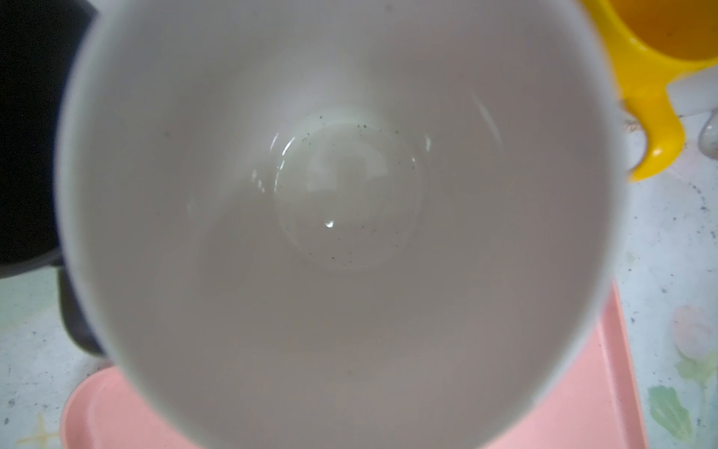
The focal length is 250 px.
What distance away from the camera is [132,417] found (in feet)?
0.550

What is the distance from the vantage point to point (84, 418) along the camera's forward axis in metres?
0.163

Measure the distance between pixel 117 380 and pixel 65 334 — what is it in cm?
4.5

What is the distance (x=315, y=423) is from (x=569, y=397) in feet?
0.746

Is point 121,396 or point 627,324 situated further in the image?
point 627,324

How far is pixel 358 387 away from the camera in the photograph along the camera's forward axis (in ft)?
0.233

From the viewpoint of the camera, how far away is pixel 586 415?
0.192 m

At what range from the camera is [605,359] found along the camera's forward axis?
0.193m

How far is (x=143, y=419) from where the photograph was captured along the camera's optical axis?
16.8 cm

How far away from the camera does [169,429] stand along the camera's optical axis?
17.0 centimetres

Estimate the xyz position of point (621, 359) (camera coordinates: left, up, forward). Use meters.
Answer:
(-0.202, -0.100, 0.188)

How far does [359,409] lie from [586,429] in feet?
0.798

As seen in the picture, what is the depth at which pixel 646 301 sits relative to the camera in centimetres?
19.9

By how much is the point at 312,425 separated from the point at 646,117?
0.164 meters

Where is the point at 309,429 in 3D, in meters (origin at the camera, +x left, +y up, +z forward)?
(0.011, -0.053, 0.068)

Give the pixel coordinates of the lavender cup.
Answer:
(341, 217)

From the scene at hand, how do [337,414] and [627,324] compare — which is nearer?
[337,414]

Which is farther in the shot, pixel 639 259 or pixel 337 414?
pixel 639 259
